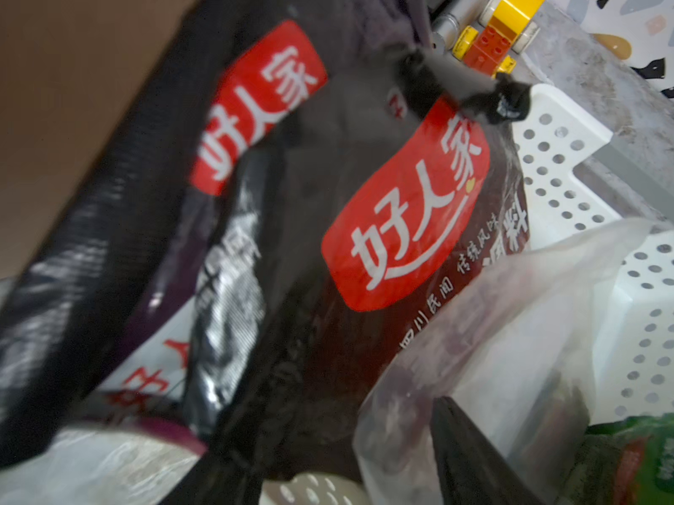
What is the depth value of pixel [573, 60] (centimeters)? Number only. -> 32.2
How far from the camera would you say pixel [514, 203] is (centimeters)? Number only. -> 14.6
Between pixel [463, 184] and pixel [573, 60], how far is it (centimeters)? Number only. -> 36.1
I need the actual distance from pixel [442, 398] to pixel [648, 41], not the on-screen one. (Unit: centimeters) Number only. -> 52.6
